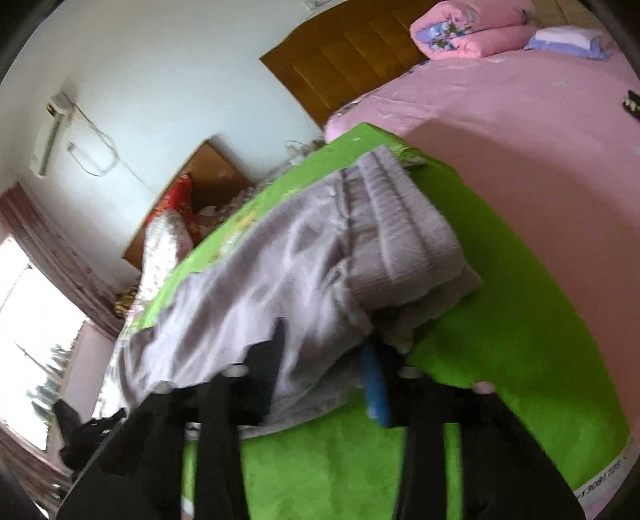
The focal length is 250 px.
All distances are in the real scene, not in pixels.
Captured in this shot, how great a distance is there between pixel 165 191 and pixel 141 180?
0.821 ft

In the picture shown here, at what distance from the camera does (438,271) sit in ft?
0.339

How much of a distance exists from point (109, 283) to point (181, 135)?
1.854 metres

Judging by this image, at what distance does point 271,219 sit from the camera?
0.721ft

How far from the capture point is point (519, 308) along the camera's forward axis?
0.331 ft

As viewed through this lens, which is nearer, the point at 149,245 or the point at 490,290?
the point at 490,290

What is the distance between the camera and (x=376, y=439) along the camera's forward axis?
0.103 m

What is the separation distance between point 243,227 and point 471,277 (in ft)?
1.284

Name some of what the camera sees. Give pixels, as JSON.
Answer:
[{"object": "ribbed waistband", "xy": [400, 239]}]

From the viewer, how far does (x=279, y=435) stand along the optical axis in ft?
0.446

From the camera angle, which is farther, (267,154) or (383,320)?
(267,154)

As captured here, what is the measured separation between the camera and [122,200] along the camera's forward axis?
150.9 cm

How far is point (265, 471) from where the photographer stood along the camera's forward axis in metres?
0.120

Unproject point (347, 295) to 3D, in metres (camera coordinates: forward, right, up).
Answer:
(0.102, 0.010, -0.012)

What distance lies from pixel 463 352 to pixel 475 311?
0.024 meters

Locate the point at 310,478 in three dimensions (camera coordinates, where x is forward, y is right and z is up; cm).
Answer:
(10.4, -0.7, -12.2)

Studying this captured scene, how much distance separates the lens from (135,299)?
1794 millimetres

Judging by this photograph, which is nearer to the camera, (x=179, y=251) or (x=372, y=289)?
(x=372, y=289)
